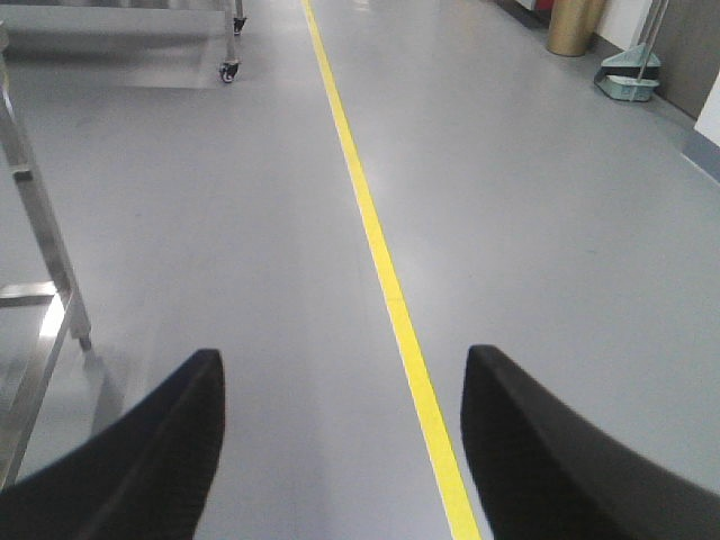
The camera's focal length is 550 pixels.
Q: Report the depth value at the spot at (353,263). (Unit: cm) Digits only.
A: 170.1
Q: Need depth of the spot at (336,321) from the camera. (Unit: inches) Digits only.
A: 59.1
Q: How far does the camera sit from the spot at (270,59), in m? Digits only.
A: 3.056
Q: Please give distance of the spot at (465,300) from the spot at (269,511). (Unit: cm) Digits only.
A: 79.4
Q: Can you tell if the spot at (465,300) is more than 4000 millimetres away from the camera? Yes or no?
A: no
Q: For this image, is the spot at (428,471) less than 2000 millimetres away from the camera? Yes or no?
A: yes
